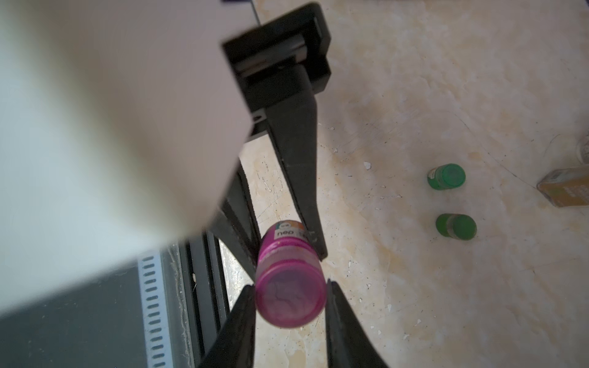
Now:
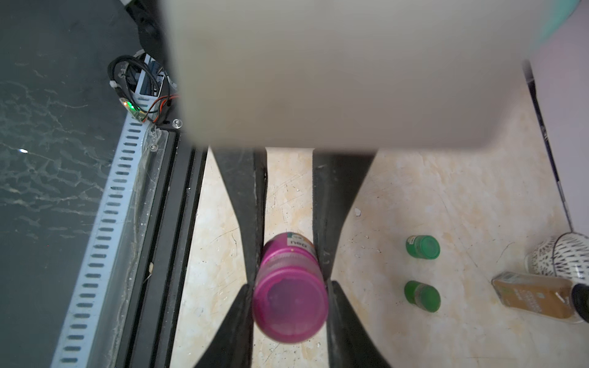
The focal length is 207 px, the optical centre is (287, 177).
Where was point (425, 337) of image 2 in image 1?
[469, 264]
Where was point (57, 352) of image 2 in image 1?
[148, 361]
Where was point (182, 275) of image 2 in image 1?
[221, 276]
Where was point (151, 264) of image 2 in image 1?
[193, 275]
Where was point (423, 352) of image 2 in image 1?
[469, 279]
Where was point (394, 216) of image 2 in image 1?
[408, 156]
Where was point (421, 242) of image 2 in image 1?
[442, 173]
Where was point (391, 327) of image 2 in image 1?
[430, 265]
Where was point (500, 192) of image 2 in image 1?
[531, 83]
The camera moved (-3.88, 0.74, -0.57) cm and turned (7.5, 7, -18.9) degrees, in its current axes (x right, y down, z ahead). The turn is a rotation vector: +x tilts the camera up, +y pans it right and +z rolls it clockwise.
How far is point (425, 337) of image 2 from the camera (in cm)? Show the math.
In image 1: (469, 264)
Lens distortion: small, but non-square pixels can throw off triangulation
Depth ≈ 31.4 cm
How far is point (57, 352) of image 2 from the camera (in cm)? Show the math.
In image 1: (148, 361)
Lens distortion: small, but non-square pixels can throw off triangulation
Depth ≈ 24.9 cm
